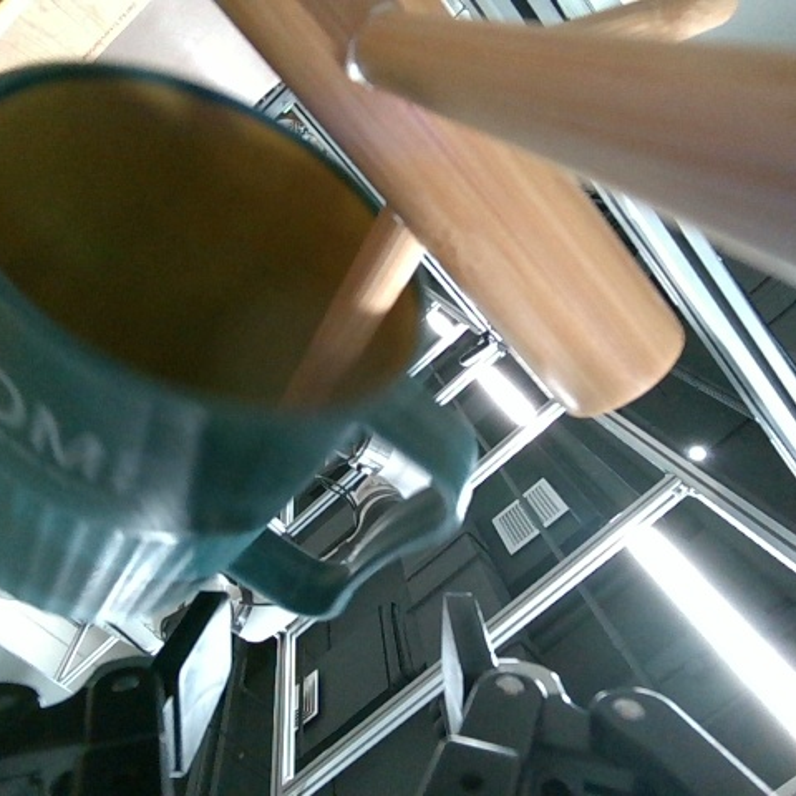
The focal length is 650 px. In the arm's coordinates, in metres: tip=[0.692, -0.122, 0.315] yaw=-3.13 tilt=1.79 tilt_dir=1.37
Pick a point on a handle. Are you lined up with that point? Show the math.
Handle: at (310, 587)
Going straight down, the gripper lands at: (273, 597)
Error right in the picture ~ 0.011 m
Error up in the picture ~ 0.004 m
Picture right, in the arm's axes = (cos(yaw), sin(yaw)) = (cos(-3.13), sin(-3.13)) = (-1.000, -0.012)
Picture up, in the arm's axes = (-sin(yaw), cos(yaw)) = (0.012, -1.000)
Move = error right * picture right + error up * picture up = 0.011 * (-1.000, -0.012) + 0.004 * (0.012, -1.000) = (-0.011, -0.004) m
Goal = tip + move = (0.692, -0.122) + (-0.011, -0.004) = (0.681, -0.126) m
Length of the move = sqrt((-0.011)**2 + (-0.004)**2) = 0.012 m
Lined up (within 0.02 m)? 0.012 < 0.02, so yes
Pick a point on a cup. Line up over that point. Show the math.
Cup: at (151, 244)
Going straight down, the gripper lands at: (273, 597)
Error right in the picture ~ 0.038 m (measured parallel to the ground, though from here the point appears left of the landing spot)
Error up in the picture ~ -0.017 m (measured parallel to the ground, though from here the point appears above the landing spot)
Picture right, in the arm's axes = (cos(yaw), sin(yaw)) = (cos(-3.13), sin(-3.13)) = (-1.000, -0.012)
Picture up, in the arm's axes = (-sin(yaw), cos(yaw)) = (0.012, -1.000)
Move = error right * picture right + error up * picture up = 0.038 * (-1.000, -0.012) + (-0.017) * (0.012, -1.000) = (-0.038, 0.017) m
Goal = tip + move = (0.692, -0.122) + (-0.038, 0.017) = (0.654, -0.105) m
Length of the move = sqrt((-0.038)**2 + 0.017**2) = 0.042 m
Already lined up (within 0.02 m)? 0.042 >= 0.02, so no
